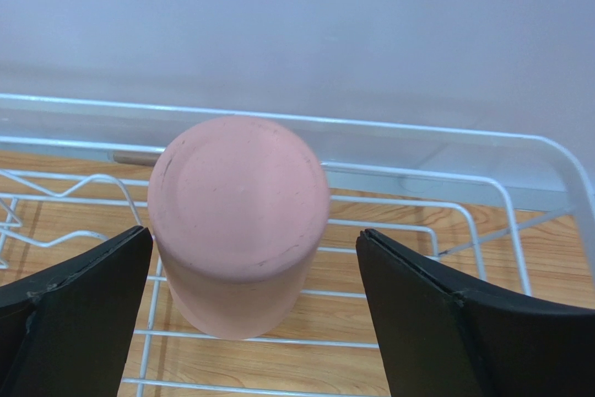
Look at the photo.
Does the dish rack at (580, 207) have to move left or right to be centred horizontally in the picture?
Left
The pink cup is the destination. Which way should the dish rack at (580, 207) be pushed: left or right?
Left
